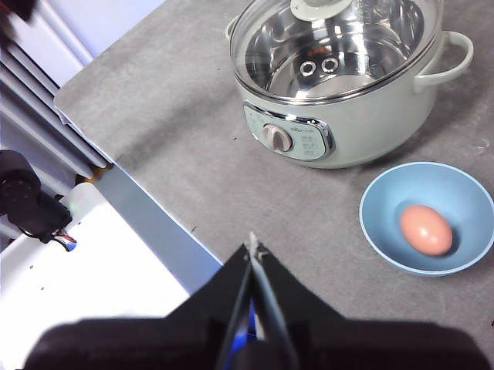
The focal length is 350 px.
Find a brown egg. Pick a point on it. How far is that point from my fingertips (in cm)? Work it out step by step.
Where the fingertips would meet: pixel (252, 250), depth ≈ 13.4 cm
Brown egg: pixel (426, 229), depth ≈ 35.4 cm
Ahead = object depth - fingertip depth = 35.4 - 13.4 = 22.0 cm
Right of the fingertips ≈ 17.5 cm
Down from the fingertips ≈ 2.0 cm
Straight-line distance = √(ahead² + right² + down²) = √(22.0² + 17.5² + 2.0²) = 28.2 cm
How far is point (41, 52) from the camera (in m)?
1.317
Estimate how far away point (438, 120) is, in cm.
44.7
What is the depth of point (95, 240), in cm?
53.0
